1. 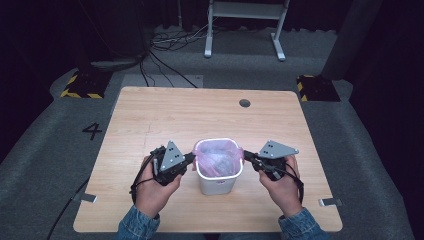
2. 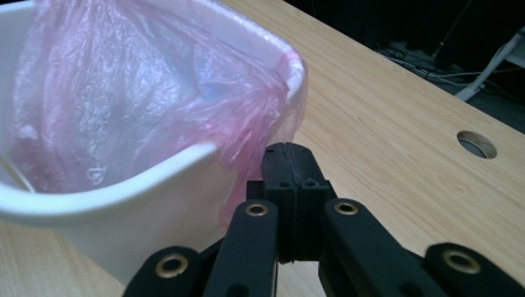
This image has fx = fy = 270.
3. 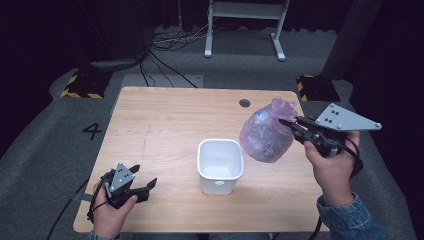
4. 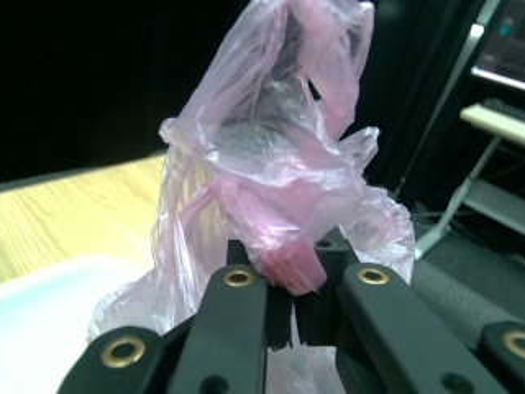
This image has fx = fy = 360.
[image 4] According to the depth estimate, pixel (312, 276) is 7.8 cm from the camera.
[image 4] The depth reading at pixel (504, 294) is 173.0 cm.
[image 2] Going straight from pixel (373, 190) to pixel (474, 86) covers 184.5 cm.
